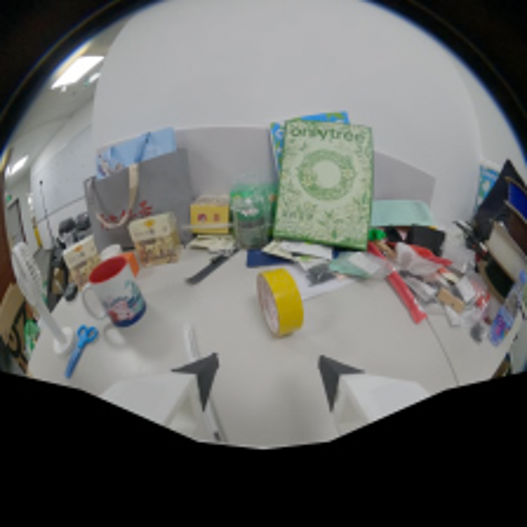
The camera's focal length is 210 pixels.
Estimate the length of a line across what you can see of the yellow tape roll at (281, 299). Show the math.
Real size ≈ 7.6 cm
Edge pixels: (271, 272), (291, 333)
Apparent size = √((291 − 271)² + (333 − 272)²) = 64 px
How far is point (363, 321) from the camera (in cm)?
27.6
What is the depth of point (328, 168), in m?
0.389
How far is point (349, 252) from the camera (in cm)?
37.7
